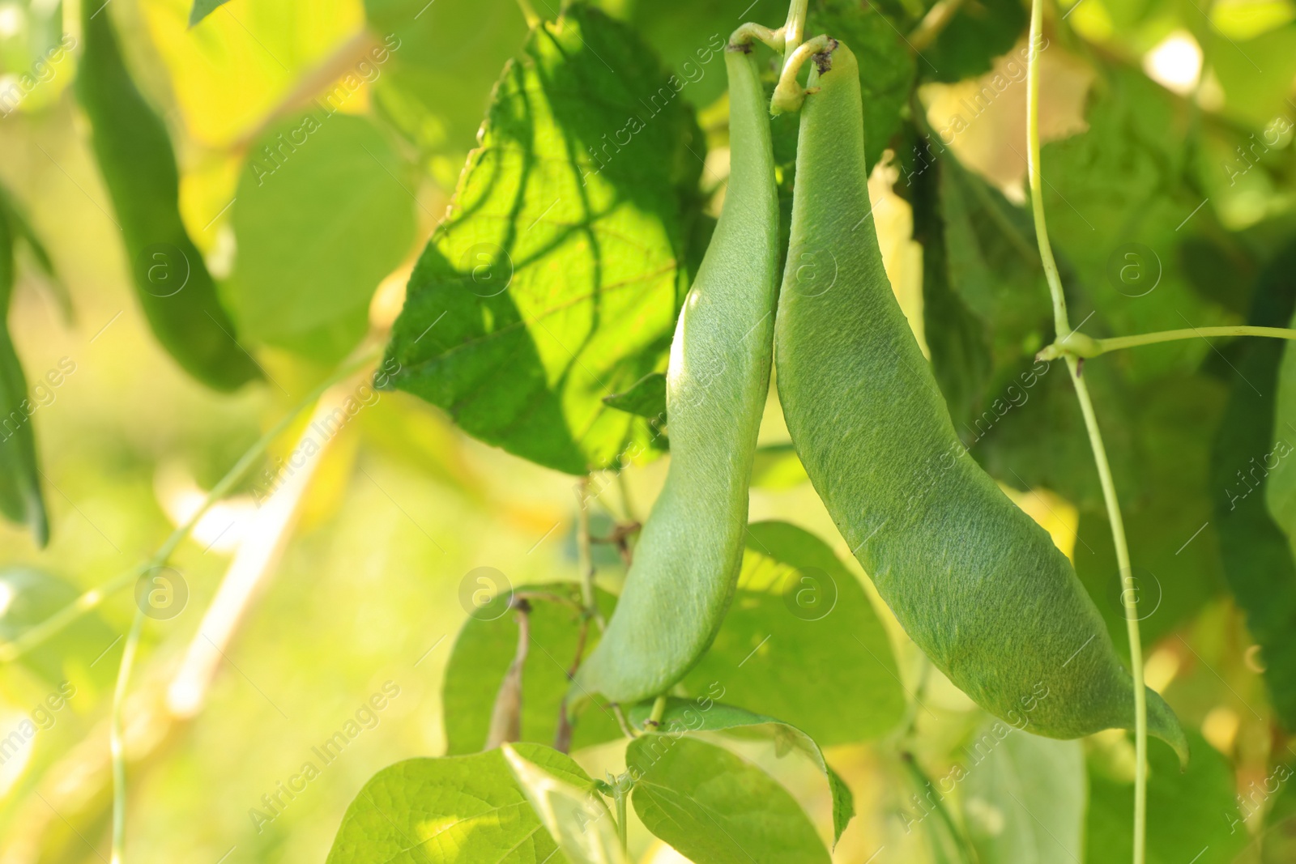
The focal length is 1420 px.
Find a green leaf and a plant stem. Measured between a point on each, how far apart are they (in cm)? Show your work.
Green leaf: pixel (945, 302), depth ~ 26.2 cm
Plant stem: pixel (586, 553), depth ~ 24.1 cm
Gap across the image ~ 7.9 cm
Depth gap = 26.2 - 24.1 = 2.1 cm
Straight-line distance = sqrt(gap across the image**2 + depth gap**2) = sqrt(7.9**2 + 2.1**2) = 8.2 cm
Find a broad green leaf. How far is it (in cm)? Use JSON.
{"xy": [1131, 218], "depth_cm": 31.5}
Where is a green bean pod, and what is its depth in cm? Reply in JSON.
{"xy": [926, 466], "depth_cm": 18.3}
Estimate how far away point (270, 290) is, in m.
0.320
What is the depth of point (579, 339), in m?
0.236
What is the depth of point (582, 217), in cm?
23.1
